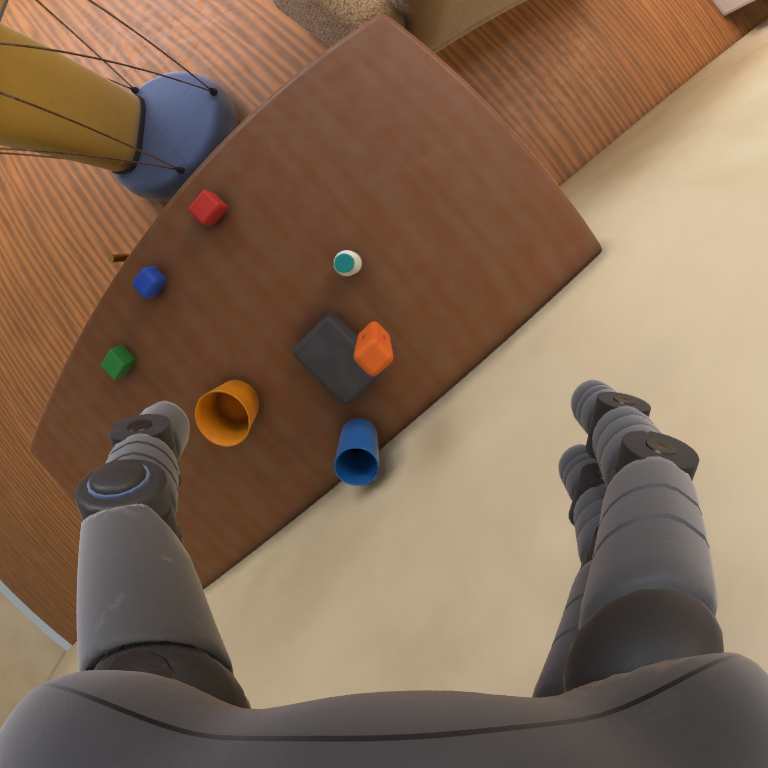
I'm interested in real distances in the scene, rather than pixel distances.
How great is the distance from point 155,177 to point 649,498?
5.268 feet

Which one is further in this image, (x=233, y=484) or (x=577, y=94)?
(x=577, y=94)

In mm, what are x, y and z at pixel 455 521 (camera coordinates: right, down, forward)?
(78, 149, 400)

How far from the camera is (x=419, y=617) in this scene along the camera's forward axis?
320 mm

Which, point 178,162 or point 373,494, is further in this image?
point 178,162

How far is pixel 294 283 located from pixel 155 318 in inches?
10.99

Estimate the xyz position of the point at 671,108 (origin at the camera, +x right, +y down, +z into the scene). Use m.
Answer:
(1.158, -1.110, 0.978)

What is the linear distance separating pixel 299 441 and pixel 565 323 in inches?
19.88

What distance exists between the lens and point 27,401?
1.59 meters

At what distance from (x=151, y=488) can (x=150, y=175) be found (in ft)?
5.08

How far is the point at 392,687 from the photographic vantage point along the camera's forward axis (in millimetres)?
266

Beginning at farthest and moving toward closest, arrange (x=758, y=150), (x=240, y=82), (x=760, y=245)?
(x=240, y=82) > (x=758, y=150) > (x=760, y=245)

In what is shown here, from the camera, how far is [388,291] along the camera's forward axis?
2.070 feet

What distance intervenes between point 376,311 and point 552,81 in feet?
4.93

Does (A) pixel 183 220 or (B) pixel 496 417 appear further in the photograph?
(A) pixel 183 220

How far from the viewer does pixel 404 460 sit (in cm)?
61.0

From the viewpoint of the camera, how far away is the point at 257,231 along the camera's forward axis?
0.59m

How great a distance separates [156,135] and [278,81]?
0.53 metres

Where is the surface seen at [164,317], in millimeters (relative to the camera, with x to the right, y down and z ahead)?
(-404, -122, 631)

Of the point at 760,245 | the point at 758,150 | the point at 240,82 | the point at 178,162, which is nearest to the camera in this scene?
the point at 760,245

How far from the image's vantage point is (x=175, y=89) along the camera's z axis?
3.350 ft

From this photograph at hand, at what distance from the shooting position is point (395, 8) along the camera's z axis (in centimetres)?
63.7

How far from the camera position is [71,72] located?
1.970ft
